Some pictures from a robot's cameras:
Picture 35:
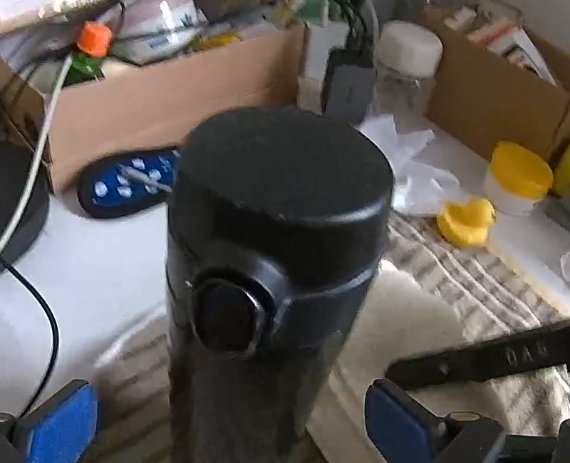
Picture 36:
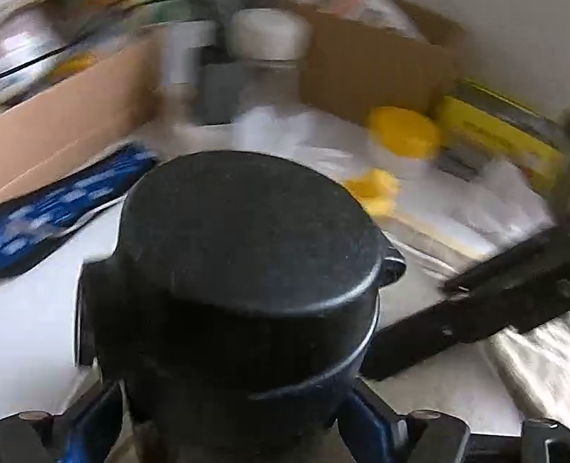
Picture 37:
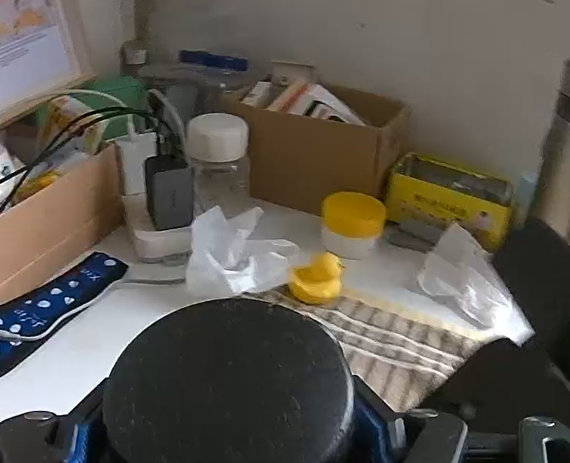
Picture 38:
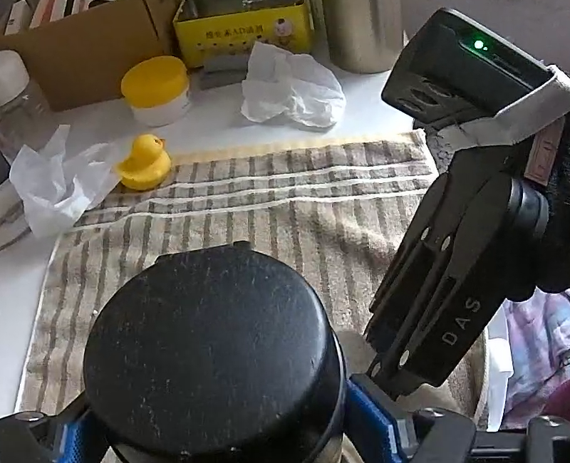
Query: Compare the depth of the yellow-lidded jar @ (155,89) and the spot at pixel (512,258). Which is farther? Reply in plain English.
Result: The yellow-lidded jar @ (155,89) is more distant.
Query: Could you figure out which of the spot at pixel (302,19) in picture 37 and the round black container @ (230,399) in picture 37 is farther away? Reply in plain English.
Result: It's the spot at pixel (302,19) in picture 37.
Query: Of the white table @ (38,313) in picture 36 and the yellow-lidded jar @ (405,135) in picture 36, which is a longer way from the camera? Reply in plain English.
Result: That would be the yellow-lidded jar.
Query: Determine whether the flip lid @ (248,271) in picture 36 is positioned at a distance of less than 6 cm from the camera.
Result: Nope.
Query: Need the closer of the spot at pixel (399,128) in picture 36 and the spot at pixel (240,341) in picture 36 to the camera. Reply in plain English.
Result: The spot at pixel (240,341) in picture 36, I think.
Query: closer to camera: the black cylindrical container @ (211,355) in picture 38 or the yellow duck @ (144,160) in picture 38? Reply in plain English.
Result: Should be the black cylindrical container.
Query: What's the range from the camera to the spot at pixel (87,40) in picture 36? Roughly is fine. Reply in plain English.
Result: 46 cm from the camera.
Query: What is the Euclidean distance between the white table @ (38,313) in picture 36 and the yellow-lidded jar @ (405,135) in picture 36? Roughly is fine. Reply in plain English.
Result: Around 36 cm.
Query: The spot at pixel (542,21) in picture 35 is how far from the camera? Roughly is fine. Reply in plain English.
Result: 55 cm or so.
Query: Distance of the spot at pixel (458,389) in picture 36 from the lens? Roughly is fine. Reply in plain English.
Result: It's 34 cm away.
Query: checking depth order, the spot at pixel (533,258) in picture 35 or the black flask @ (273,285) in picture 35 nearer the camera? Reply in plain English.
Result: The black flask @ (273,285) in picture 35 is closer.
